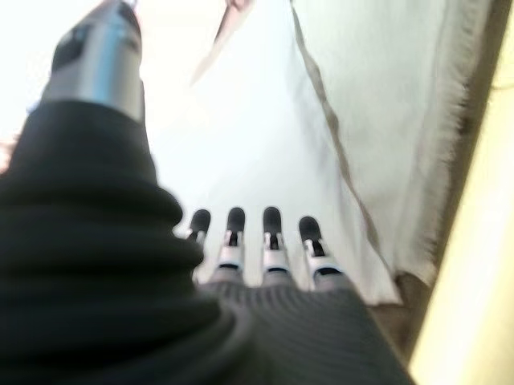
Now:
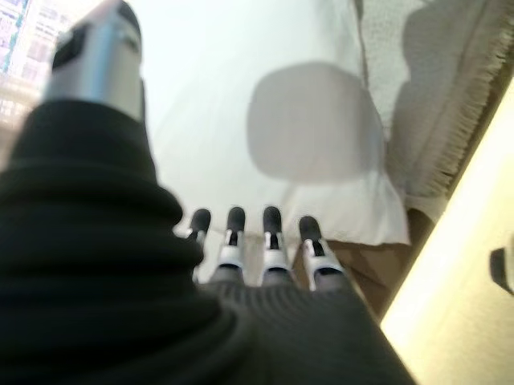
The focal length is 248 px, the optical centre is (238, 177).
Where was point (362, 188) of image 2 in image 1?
[355, 256]
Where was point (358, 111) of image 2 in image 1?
[344, 200]
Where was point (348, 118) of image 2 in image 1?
[337, 205]
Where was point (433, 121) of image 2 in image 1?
[405, 203]
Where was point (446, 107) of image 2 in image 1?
[413, 192]
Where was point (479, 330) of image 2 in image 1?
out of view
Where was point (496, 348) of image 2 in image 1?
out of view
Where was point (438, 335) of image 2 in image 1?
out of view
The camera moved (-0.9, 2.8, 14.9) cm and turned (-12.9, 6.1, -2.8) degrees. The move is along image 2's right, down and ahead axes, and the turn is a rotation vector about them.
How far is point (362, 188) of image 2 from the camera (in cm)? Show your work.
Match in image 1: (355, 256)
Lens distortion: small
Corrected for the turn = (355, 256) rotated by (12.9, -6.1, 2.8) degrees = (317, 200)
Parallax in x = 317 − 362 = -45 px
Pixels from centre = 317 − 238 = 79 px
Depth = (focal length × move right − pixels from centre × move ahead) ÷ parallax = (248 × (-0.9) − 79 × 14.9) ÷ (-45) = (-223.2 − 1177.1) ÷ (-45) = -1400.3 ÷ (-45) = 31.1 cm
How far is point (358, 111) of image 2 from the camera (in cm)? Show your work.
Match in image 1: (344, 200)
Lens distortion: small
Corrected for the turn = (344, 200) rotated by (12.9, -6.1, 2.8) degrees = (314, 148)
Parallax in x = 314 − 358 = -44 px
Pixels from centre = 314 − 238 = 76 px
Depth = (focal length × move right − pixels from centre × move ahead) ÷ parallax = (248 × (-0.9) − 76 × 14.9) ÷ (-44) = (-223.2 − 1132.4) ÷ (-44) = -1355.6 ÷ (-44) = 30.8 cm
